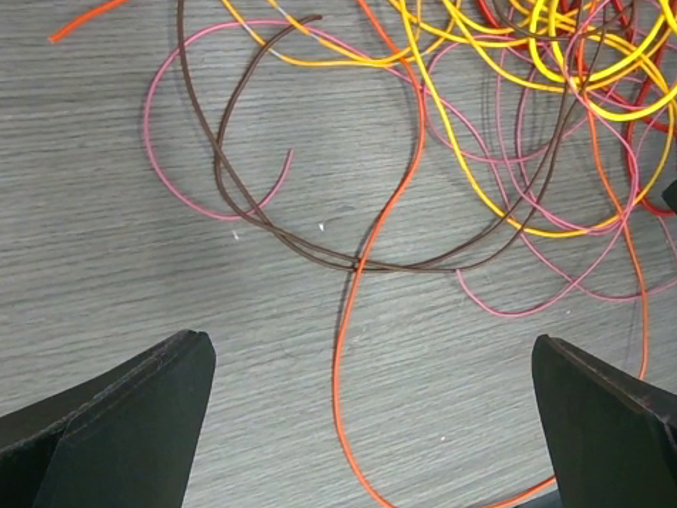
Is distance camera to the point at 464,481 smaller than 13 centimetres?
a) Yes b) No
b)

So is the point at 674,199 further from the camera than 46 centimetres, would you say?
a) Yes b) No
b)

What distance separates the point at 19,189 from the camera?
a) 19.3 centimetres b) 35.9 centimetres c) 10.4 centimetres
a)

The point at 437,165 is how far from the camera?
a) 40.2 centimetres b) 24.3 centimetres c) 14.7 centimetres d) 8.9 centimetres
b)

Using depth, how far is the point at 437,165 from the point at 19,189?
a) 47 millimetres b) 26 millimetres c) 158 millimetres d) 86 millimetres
c)

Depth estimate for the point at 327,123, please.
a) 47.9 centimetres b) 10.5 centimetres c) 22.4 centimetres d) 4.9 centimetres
c)

